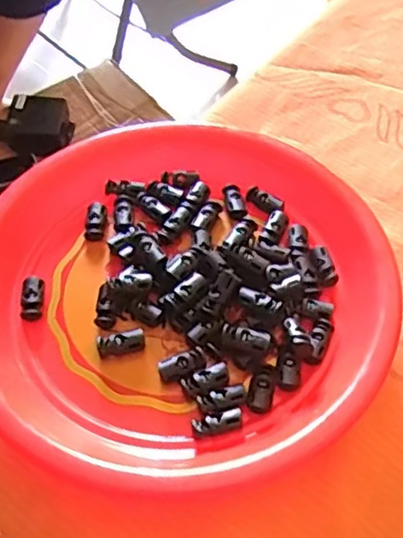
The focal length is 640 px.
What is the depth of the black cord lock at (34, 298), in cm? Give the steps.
Edges: (33, 276), (30, 321)
Real span ≈ 2.8 cm
Apparent span = √((33 − 30)² + (321 − 276)²) = 45 px
Depth = focal length × real span / apparent span = 640 × 2.8 / 45 = 39.8 cm
